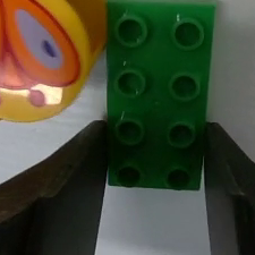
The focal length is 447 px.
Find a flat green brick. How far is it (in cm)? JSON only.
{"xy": [160, 68], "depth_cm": 13.3}
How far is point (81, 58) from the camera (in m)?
0.108
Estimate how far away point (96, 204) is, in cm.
12.8
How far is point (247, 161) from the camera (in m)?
0.107
